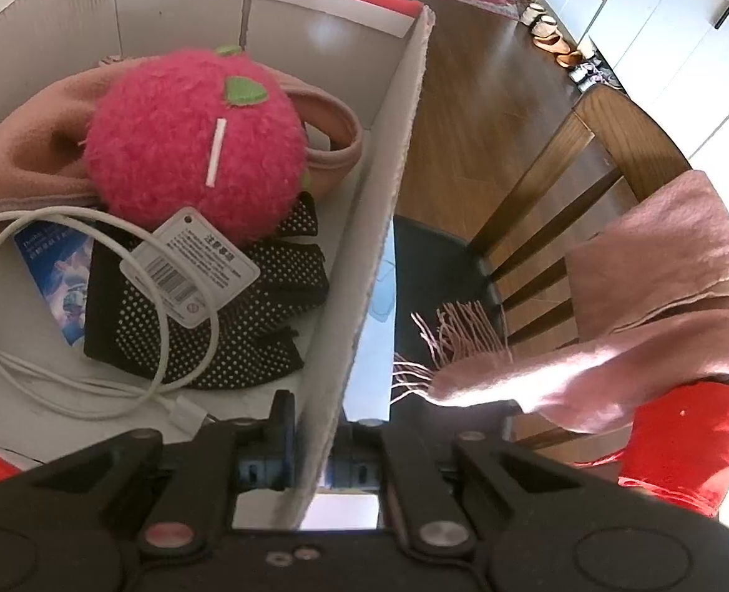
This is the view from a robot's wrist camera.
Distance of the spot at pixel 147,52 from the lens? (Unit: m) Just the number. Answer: 0.271
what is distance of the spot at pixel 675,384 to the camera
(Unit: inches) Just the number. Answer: 13.5
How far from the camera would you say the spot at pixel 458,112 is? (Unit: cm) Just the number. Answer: 156.8
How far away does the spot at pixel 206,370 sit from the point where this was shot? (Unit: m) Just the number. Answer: 0.195
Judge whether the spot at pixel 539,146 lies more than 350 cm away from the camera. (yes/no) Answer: no
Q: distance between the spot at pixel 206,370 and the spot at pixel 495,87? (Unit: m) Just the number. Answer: 1.885
